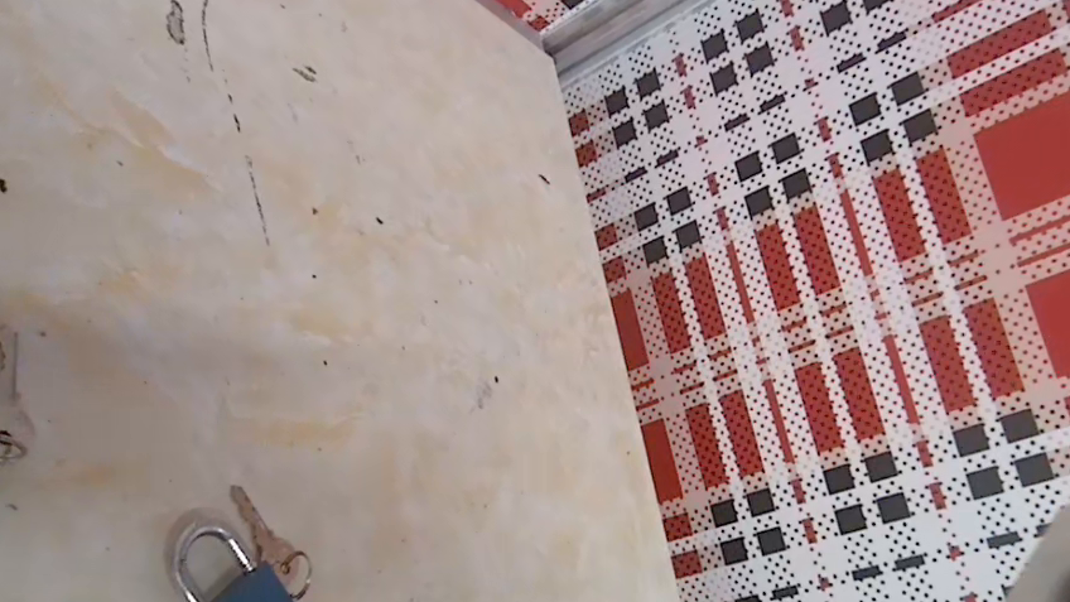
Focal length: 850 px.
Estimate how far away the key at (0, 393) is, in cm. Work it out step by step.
Real span ≈ 4.2 cm
Edge pixels: (0, 330), (0, 462)
Apparent span = 462 - 330 = 132 px
Depth = focal length * real span / apparent span = 850 * 4.2 / 132 = 27.0 cm
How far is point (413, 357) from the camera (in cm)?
46.6
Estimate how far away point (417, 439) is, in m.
0.449
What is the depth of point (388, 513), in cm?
41.5
